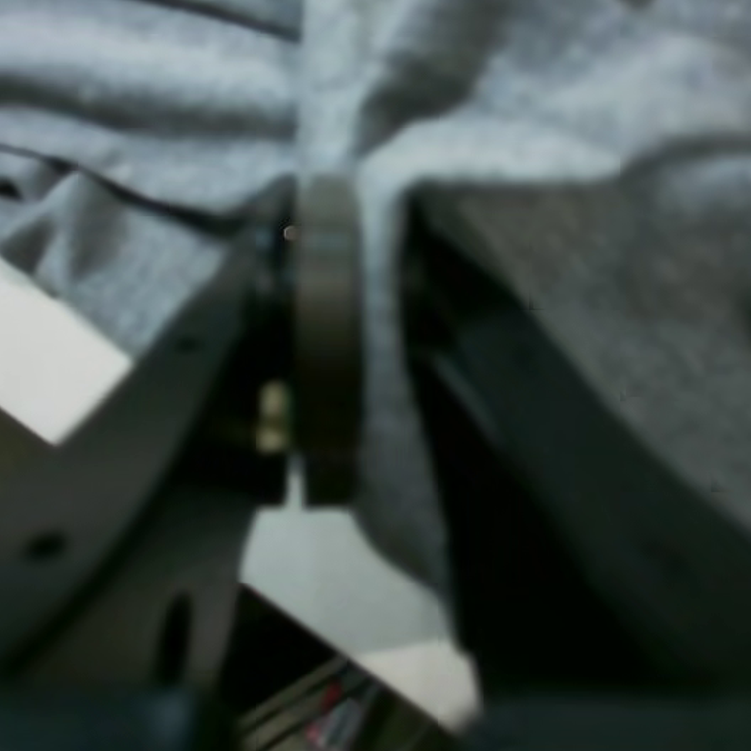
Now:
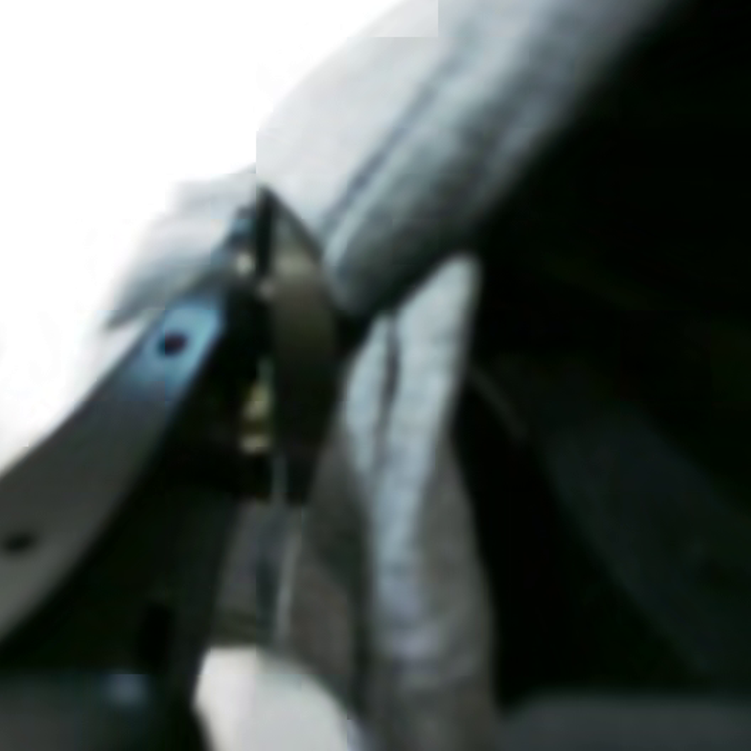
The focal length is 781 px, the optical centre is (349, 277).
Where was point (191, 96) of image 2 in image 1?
out of view
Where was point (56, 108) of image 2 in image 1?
out of view
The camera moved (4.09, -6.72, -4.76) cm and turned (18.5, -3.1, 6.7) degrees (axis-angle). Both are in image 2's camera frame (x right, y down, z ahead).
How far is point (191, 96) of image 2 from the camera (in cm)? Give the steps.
In image 1: out of view, so can't triangulate
Depth by eye: about 37.5 cm
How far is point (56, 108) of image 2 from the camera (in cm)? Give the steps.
In image 1: out of view, so can't triangulate
Depth by eye: about 42.1 cm
